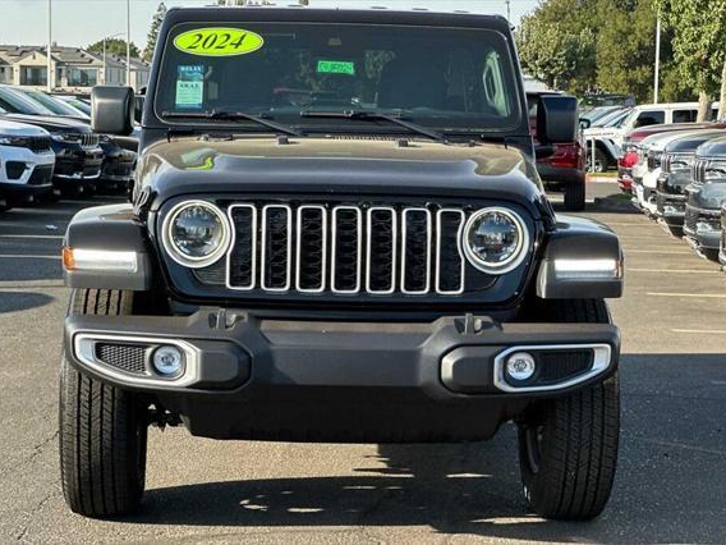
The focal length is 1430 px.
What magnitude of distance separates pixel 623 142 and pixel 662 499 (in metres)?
18.9

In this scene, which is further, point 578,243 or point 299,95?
point 299,95

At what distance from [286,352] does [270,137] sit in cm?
158

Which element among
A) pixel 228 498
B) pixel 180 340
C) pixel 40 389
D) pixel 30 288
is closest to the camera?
pixel 180 340

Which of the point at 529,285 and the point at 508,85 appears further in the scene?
the point at 508,85

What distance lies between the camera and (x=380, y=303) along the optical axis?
4.95m

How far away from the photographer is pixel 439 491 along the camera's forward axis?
5975 mm

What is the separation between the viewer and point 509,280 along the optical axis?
498 centimetres

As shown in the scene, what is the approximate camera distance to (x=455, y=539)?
5280mm

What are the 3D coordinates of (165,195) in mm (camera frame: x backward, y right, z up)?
(-4917, -681, 267)

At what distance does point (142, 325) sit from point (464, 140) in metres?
2.04

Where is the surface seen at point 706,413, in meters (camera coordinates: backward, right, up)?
(-7.68, 1.84, -0.76)

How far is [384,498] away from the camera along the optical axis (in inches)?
230

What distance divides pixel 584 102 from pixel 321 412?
5555 cm

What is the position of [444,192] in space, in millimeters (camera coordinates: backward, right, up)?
(-4932, 280, 276)

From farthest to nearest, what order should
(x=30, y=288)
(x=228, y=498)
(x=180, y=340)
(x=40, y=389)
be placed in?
(x=30, y=288) > (x=40, y=389) > (x=228, y=498) > (x=180, y=340)

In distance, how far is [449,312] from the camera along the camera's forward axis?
16.5ft

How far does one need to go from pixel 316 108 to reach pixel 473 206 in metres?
1.49

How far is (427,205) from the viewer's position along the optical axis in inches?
194

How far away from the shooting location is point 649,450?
6.76 metres

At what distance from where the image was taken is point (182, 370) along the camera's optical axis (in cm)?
464

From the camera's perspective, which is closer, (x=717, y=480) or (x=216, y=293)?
(x=216, y=293)

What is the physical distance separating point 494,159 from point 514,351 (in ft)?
3.89
